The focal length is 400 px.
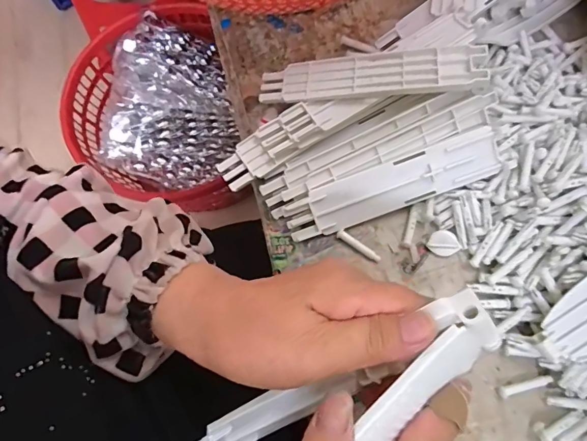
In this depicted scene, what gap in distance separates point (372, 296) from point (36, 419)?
0.151 metres

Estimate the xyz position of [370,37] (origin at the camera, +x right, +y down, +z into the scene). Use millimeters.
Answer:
(76, -180, 394)

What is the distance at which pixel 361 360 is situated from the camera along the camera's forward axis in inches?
6.85

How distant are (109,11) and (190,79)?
0.370 m

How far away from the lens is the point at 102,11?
107.6 cm

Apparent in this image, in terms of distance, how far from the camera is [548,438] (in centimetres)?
26.5

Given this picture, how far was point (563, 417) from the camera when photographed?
275 mm

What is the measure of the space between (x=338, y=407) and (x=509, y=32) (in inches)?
14.79

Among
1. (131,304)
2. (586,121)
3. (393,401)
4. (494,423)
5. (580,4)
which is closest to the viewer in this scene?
(393,401)

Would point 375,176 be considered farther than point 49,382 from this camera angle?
Yes

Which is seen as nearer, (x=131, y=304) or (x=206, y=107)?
(x=131, y=304)

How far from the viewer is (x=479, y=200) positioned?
1.069ft

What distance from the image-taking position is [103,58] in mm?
993

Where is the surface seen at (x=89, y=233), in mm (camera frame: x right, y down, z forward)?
(-111, 7, 218)

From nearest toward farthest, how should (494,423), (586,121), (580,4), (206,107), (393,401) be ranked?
(393,401) → (494,423) → (586,121) → (580,4) → (206,107)

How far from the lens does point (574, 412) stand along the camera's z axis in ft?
0.910

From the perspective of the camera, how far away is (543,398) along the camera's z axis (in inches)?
11.18

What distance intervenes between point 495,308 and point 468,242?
0.053 metres

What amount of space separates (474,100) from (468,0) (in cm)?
11.2

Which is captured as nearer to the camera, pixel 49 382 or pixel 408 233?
pixel 49 382

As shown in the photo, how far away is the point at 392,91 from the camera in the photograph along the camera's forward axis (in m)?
0.321

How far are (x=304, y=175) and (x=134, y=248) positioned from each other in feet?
0.515

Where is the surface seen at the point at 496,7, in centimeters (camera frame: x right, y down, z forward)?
(18.8, -19.6, 36.8)
